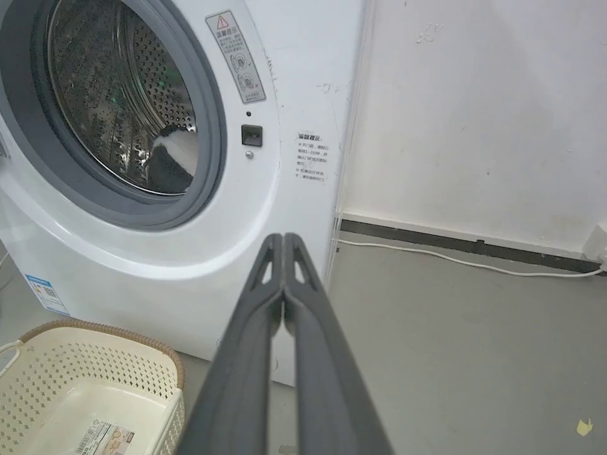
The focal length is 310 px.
what depth is pixel 552,90 at
Report lengths in millimetres. Answer: 670
What is the distance between the camera and pixel 425,38? Report lengths in millimetres. Answer: 663
Pixel 11,181 and pixel 284,86: distance? Report lengths in millimetres. Answer: 484
Estimate how far from the lens pixel 11,181 is. Report lengths in millimetres. Answer: 444
how far between pixel 496,190 and pixel 257,72
Report lengths in millimetres. Answer: 745
Estimate the distance from the camera to pixel 284,86. Report lengths in millimetres. Answer: 269
Give the depth of pixel 496,190 relative to the camera. Report lengths in millimetres. Answer: 812
